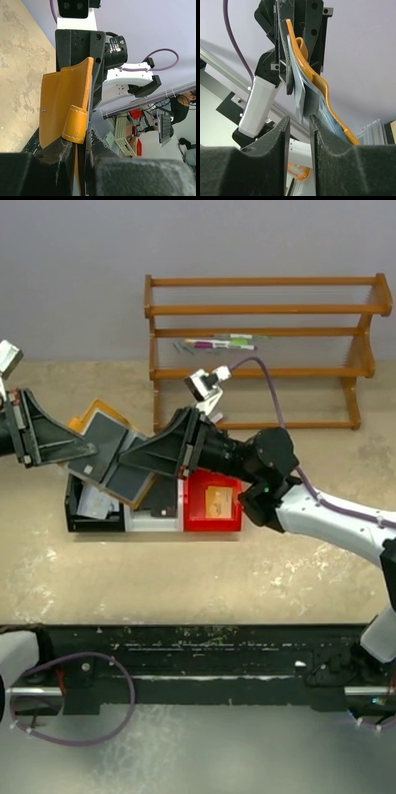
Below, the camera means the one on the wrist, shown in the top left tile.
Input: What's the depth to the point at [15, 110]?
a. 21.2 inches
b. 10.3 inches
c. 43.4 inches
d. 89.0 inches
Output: a
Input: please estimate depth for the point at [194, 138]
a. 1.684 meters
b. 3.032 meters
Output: b
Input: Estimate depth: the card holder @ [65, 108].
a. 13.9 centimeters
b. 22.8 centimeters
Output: a
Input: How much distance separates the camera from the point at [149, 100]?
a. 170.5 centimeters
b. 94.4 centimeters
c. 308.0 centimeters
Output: b
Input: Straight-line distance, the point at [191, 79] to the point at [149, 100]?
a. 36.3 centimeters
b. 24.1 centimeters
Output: b
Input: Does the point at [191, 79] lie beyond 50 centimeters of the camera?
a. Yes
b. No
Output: a
